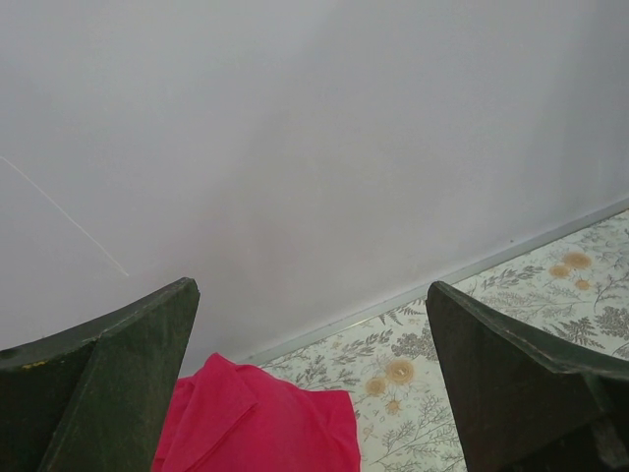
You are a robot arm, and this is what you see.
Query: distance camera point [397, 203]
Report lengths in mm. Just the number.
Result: 563
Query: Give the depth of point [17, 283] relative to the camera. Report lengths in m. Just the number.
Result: 0.454
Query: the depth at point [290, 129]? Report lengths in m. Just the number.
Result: 0.453
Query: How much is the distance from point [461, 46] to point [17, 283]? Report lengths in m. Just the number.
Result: 0.610
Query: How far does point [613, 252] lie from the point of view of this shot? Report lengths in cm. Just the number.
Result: 62.5
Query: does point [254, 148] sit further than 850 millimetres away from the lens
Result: No.
